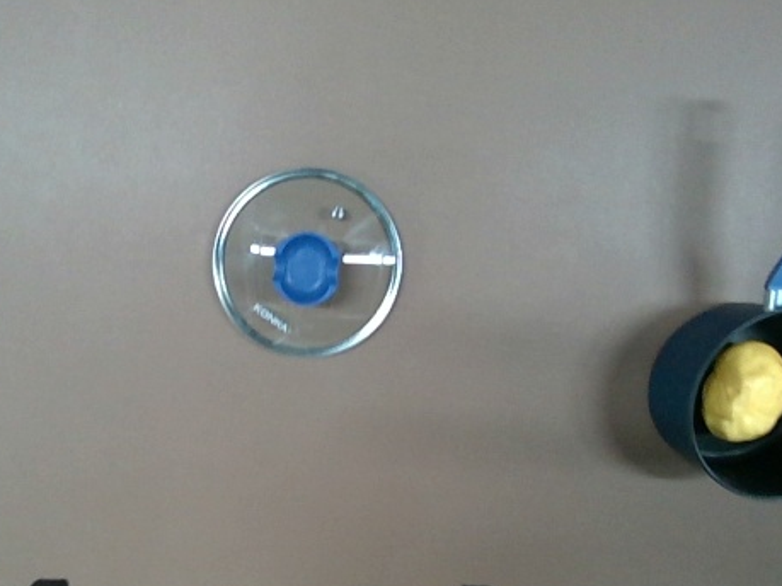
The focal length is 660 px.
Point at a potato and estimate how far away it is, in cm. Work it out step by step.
Position in the image: (745, 385)
Opposite edges: (714, 434), (777, 351)
Size in pixels = √((777 − 714)² + (434 − 351)²) = 104 px
Actual size ≈ 8.8 cm
Depth = focal length × actual size ÷ size in pixels = 660 × 8.8 ÷ 104 = 55.8 cm
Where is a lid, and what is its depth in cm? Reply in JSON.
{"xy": [309, 263], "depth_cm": 55.8}
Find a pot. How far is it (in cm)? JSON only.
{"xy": [694, 404], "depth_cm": 56.2}
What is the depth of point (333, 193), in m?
0.597
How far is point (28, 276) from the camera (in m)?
0.615
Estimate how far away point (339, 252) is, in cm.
60.8
